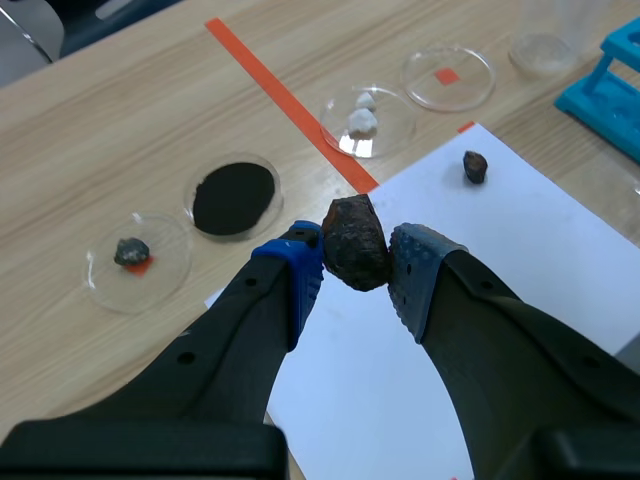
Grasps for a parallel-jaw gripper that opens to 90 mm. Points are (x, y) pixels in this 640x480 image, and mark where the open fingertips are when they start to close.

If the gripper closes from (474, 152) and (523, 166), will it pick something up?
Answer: No

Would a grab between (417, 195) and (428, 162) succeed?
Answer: No

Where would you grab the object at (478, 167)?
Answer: [[447, 164], [496, 179]]

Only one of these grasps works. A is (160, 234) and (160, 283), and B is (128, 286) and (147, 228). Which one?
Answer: B

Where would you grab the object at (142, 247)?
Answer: [[113, 278], [156, 237]]

